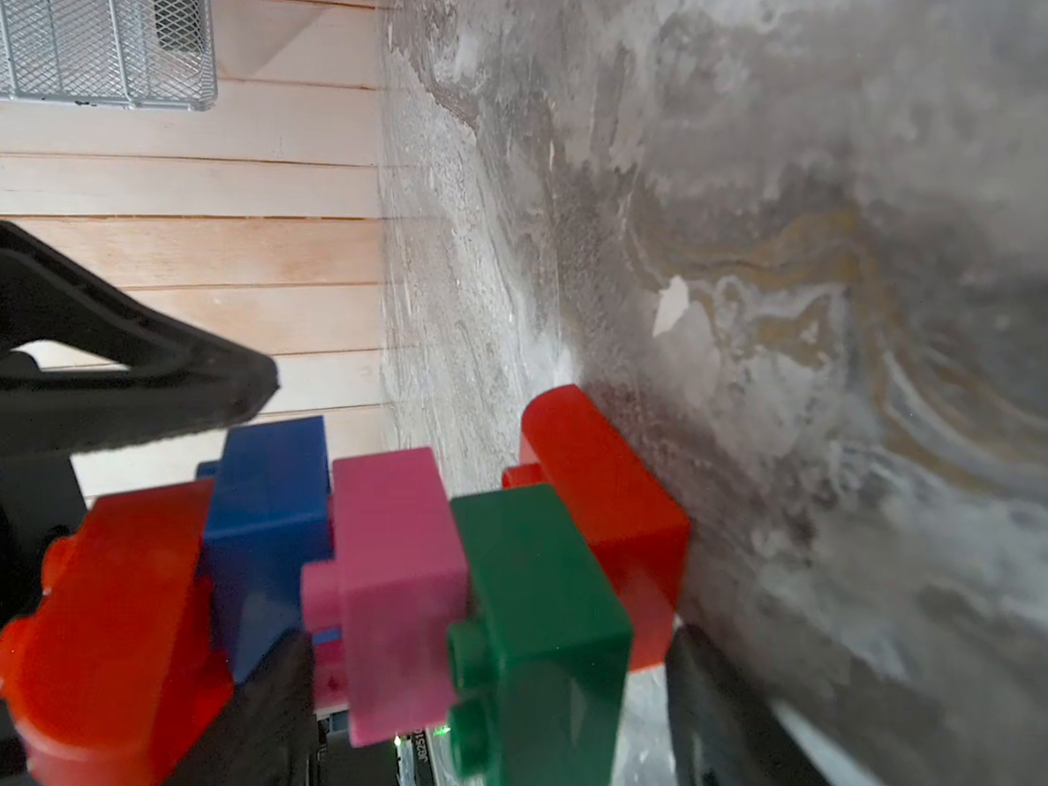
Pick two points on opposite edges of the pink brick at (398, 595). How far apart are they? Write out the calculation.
Real size ≈ 2.3 cm
Endpoints: (303, 609), (468, 585)
Size in the image = √((468 − 303)² + (609 − 585)²) = 167 px
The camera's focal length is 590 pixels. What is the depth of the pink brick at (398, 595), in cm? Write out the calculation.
Depth = focal length × real size ÷ size in the image = 590 × 2.3 ÷ 167 = 8.1 cm
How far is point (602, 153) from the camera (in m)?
0.126
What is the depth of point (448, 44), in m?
0.252
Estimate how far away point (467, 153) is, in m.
0.231
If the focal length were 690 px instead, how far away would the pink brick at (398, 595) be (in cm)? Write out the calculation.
Depth = focal length × real size ÷ size in the image = 690 × 2.3 ÷ 167 = 9.5 cm
